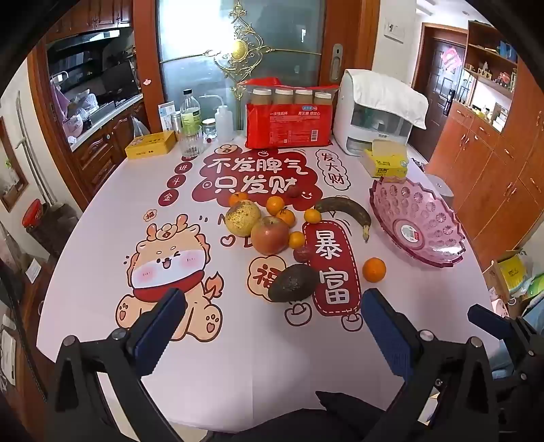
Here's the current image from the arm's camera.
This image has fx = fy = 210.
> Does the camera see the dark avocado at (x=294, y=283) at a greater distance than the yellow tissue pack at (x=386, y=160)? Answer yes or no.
no
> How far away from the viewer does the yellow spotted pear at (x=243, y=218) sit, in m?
About 0.375 meters.
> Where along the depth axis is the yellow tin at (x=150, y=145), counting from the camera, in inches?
I'd estimate 23.5 inches.
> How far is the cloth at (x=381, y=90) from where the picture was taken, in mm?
Estimated at 451 millimeters.
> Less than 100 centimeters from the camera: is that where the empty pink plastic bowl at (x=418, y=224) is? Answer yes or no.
yes
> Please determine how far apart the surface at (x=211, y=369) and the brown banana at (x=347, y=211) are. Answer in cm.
Estimated: 41.6 centimeters.
